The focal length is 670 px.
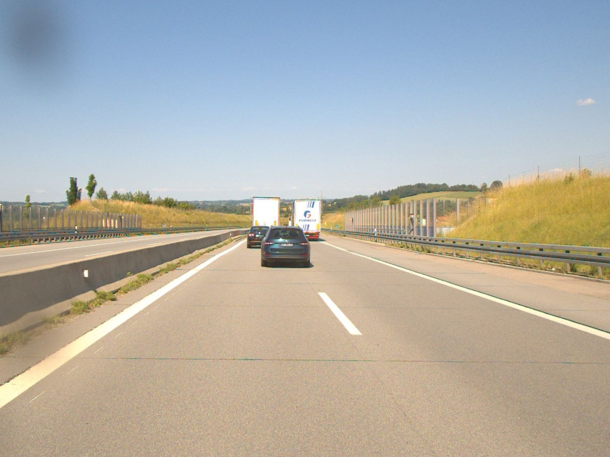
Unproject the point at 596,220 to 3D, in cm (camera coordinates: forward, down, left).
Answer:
(2729, -31, -1166)

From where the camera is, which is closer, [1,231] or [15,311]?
[15,311]

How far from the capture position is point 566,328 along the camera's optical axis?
10.5 m

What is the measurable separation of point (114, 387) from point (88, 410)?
0.80 metres

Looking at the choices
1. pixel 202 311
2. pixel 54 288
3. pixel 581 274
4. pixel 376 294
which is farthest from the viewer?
pixel 581 274

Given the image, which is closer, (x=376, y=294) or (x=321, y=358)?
(x=321, y=358)

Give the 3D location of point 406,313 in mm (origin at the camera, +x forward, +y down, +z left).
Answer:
(11897, 1419, -1787)

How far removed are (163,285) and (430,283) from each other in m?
7.03

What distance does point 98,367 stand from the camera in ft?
23.0

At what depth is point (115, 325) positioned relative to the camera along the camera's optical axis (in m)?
9.91

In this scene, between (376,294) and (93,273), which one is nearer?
(93,273)

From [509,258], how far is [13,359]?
25117 millimetres

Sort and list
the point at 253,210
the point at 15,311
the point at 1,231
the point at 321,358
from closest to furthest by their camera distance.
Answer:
1. the point at 321,358
2. the point at 15,311
3. the point at 1,231
4. the point at 253,210

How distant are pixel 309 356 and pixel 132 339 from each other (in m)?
2.50

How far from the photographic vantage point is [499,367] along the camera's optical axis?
737 centimetres

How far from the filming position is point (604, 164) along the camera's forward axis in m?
34.0

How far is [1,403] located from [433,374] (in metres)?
4.15

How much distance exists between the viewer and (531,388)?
6510 millimetres

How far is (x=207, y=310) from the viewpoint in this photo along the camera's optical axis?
11.8m

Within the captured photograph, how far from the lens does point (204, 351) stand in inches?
317

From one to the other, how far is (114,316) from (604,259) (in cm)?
1545

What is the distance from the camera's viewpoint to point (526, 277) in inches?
818

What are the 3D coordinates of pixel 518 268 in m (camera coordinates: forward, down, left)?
(25.52, 1.43, -8.01)
